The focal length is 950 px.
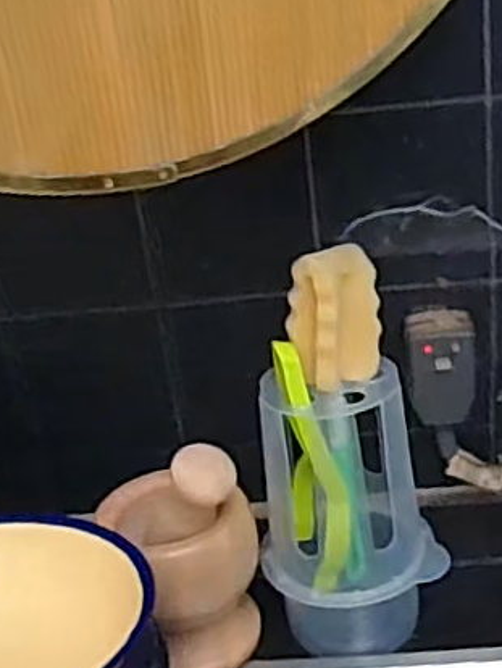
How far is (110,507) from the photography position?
626 mm

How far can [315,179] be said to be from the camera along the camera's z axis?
0.59 metres

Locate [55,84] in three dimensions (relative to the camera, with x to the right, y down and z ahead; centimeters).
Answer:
(-8.8, -11.3, 43.9)

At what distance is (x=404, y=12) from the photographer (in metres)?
0.45

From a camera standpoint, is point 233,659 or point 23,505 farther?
point 23,505

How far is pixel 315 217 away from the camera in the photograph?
596mm

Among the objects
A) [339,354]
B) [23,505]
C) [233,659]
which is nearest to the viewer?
[339,354]

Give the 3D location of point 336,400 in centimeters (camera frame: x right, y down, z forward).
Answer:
(5.1, 4.0, 56.6)

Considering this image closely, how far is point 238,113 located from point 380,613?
35.8 cm

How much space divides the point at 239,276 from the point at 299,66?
19.0 centimetres

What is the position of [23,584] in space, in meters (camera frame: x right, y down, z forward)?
(-0.129, 0.143, 0.543)

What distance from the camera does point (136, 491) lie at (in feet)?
2.09

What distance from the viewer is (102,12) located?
42.9 centimetres

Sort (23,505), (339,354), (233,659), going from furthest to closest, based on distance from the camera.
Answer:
(23,505)
(233,659)
(339,354)

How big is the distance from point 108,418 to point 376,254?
0.22 meters

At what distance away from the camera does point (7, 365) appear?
66.8 centimetres

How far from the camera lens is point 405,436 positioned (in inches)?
23.64

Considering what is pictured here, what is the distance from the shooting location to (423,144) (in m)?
0.57

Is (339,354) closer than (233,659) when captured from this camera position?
Yes

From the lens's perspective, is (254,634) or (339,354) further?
(254,634)

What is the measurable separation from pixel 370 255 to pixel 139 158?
0.630ft

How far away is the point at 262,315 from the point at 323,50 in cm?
21.2
